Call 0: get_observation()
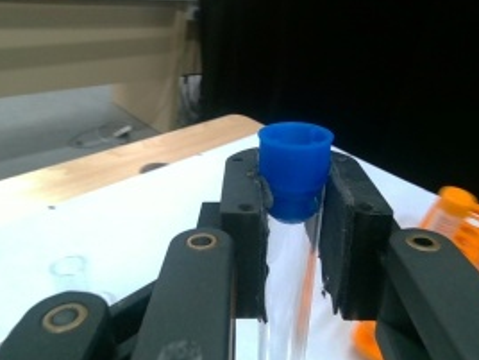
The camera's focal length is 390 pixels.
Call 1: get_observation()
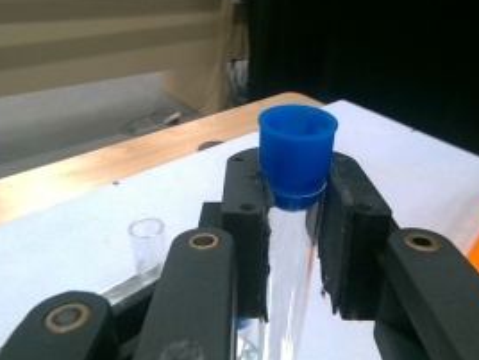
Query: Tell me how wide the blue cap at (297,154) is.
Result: 0.7 inches
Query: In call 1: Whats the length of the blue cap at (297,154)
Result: 1.1 inches
